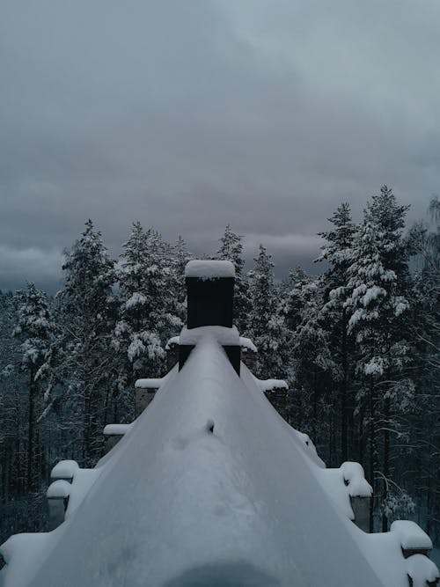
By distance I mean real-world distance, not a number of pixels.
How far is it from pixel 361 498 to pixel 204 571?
3.91 meters

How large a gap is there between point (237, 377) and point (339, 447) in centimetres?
3197

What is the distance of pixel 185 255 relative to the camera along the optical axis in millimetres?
28344

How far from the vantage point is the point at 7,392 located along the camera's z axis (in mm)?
28609

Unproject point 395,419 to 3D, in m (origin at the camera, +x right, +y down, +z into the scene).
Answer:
(10.62, 7.61, 21.72)

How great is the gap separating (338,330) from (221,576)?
21962mm

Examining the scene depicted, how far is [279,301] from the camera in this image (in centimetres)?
2533

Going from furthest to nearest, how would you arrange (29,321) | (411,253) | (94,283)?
(29,321) → (94,283) → (411,253)

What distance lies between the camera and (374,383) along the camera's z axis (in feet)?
48.3

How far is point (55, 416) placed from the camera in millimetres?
32281

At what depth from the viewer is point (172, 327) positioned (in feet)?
66.2

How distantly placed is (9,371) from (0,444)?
253 inches

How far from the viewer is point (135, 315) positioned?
19.4m

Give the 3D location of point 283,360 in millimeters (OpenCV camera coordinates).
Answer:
(4177, 4378, 23500)

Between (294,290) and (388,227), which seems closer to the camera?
(388,227)

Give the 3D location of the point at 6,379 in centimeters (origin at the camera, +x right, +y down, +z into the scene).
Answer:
(-1858, 751, 3125)

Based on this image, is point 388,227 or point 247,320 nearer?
point 388,227

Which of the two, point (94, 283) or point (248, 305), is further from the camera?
point (248, 305)

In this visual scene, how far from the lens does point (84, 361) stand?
1612 centimetres

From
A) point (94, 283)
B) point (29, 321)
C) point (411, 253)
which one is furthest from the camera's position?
point (29, 321)

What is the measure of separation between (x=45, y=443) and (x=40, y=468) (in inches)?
176

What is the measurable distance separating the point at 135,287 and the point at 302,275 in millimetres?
14589

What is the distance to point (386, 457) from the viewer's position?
14.4 meters
